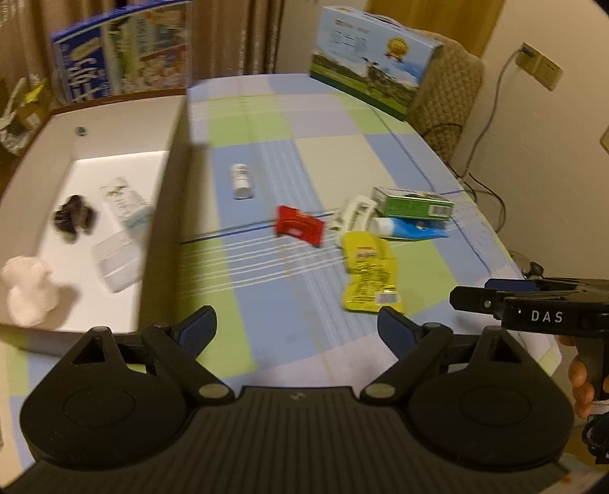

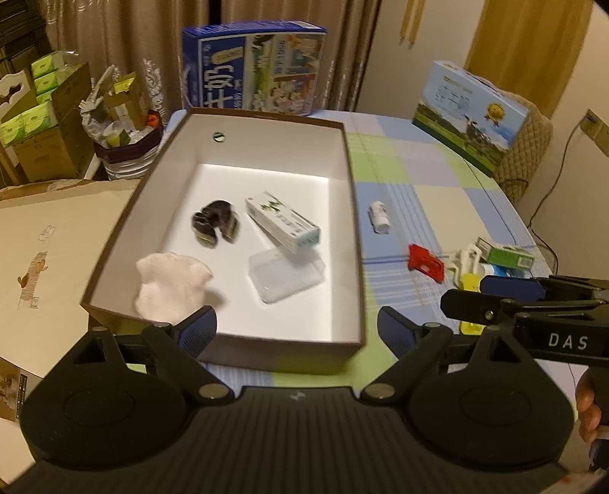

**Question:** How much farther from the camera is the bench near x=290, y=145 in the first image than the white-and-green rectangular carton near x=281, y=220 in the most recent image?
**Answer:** 11.0 cm

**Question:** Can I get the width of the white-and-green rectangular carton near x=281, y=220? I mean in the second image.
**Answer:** ~4.4 cm

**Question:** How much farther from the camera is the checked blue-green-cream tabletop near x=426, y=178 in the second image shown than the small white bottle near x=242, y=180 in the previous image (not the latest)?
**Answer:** 17.3 cm

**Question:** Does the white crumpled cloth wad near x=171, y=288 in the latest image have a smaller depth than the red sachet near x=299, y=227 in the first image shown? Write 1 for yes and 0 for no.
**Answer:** 1

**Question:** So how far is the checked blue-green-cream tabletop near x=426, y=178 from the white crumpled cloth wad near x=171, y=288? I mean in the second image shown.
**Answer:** ~51.5 cm

